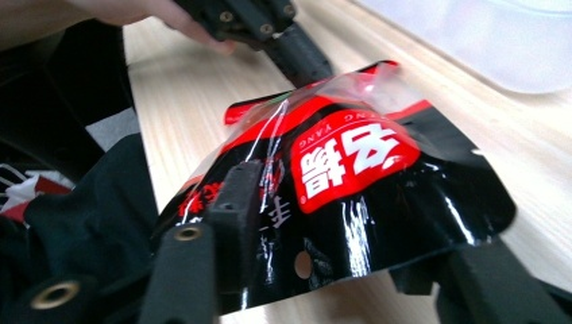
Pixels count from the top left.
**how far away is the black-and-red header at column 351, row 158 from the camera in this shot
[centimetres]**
8.0 centimetres

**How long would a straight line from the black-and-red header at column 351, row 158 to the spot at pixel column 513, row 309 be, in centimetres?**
4.5 centimetres

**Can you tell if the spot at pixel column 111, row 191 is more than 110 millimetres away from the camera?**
yes

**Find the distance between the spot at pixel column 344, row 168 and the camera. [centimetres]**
8.0 centimetres

